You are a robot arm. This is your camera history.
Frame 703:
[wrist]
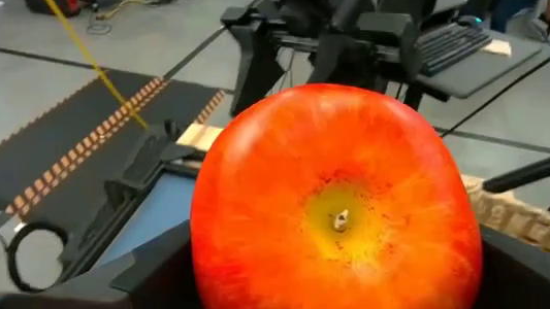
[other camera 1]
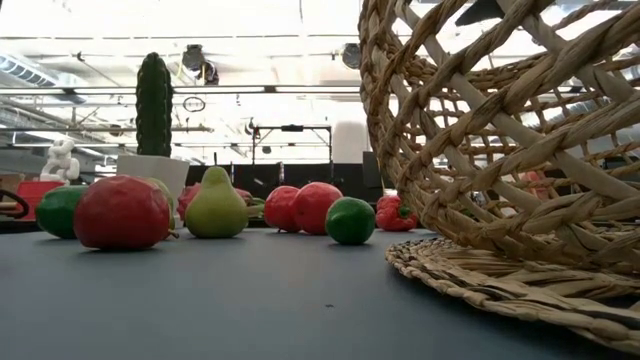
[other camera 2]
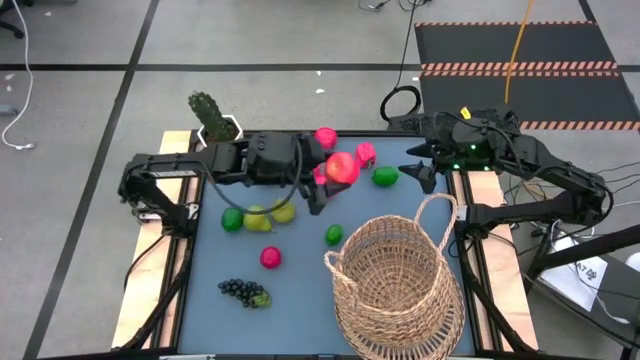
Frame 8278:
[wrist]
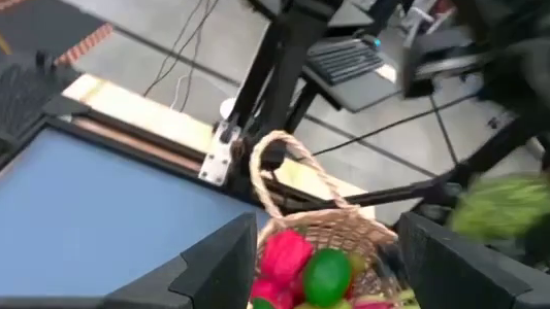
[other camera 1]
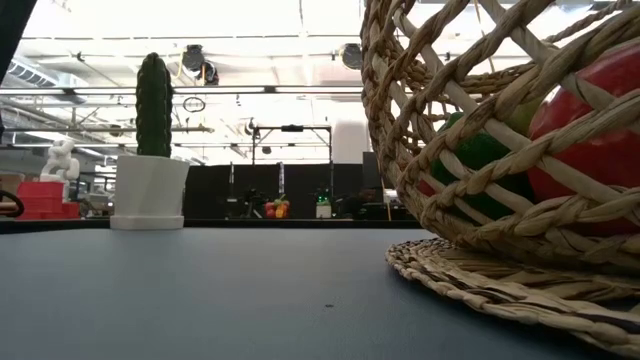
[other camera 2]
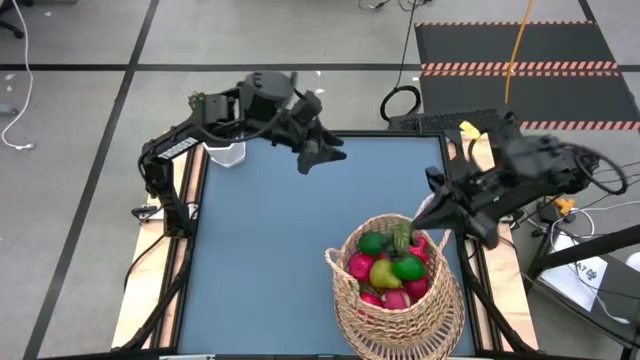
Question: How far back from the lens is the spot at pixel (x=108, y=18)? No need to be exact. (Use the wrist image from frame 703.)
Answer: Somewhere near 3.8 m.

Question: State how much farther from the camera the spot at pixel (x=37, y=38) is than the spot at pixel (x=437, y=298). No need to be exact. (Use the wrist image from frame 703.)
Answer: The spot at pixel (x=37, y=38) is farther by 3.2 m.

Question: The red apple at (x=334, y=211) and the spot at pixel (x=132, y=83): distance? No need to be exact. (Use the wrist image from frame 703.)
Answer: Estimated: 3.0 m.

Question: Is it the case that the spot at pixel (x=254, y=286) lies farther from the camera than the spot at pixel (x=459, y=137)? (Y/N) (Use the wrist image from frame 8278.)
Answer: N.

